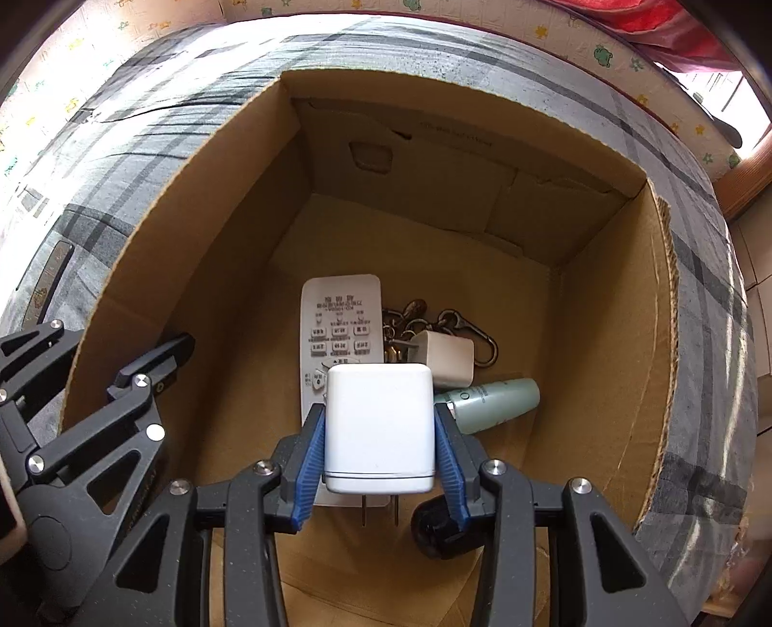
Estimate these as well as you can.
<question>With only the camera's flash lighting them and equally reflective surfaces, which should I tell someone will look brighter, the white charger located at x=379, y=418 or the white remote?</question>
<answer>The white charger</answer>
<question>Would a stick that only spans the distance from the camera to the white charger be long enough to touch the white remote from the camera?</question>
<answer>No</answer>
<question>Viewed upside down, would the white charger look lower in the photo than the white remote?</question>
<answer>No</answer>
